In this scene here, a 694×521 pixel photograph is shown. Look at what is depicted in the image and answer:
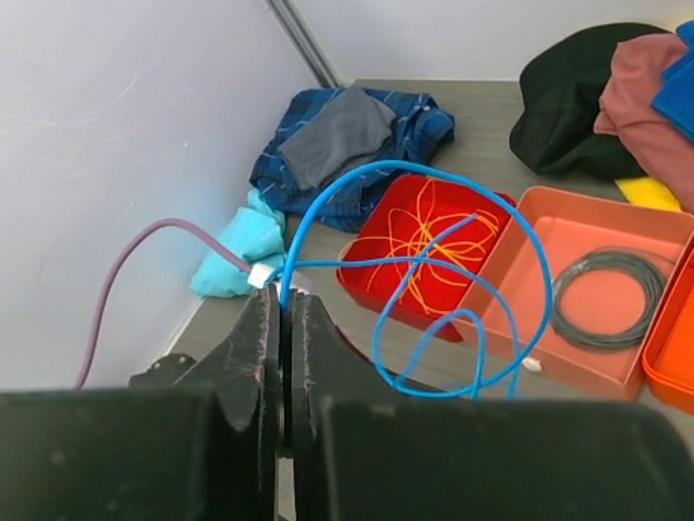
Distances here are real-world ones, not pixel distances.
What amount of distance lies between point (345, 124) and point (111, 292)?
455 millimetres

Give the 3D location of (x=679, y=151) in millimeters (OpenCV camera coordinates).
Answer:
(333, -110, 613)

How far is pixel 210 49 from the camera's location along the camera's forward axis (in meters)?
0.939

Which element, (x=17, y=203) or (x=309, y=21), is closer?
(x=17, y=203)

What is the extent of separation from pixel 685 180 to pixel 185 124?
696 mm

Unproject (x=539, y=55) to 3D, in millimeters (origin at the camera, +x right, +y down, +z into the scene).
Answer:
(266, -287, 832)

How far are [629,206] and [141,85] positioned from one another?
67.8cm

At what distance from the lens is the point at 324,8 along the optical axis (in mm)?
989

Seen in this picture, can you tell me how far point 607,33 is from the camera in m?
0.737

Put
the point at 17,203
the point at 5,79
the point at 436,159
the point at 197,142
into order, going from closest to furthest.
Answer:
the point at 5,79, the point at 17,203, the point at 436,159, the point at 197,142

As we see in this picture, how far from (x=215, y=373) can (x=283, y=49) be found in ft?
3.440

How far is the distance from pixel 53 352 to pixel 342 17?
27.90 inches

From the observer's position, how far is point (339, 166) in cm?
90.1

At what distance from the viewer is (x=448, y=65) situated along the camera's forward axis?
96.3 centimetres

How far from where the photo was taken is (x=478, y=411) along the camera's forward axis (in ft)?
0.114

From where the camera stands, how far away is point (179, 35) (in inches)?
34.96

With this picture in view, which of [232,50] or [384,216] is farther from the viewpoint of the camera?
[232,50]

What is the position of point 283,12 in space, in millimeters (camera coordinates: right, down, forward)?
(-112, -435, 1014)

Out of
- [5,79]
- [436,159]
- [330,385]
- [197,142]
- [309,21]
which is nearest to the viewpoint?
[330,385]

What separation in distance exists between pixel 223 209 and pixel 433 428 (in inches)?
40.51

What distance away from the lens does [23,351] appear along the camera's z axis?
81.7 centimetres

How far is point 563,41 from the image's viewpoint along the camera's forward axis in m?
0.790

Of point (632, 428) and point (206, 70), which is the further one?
point (206, 70)
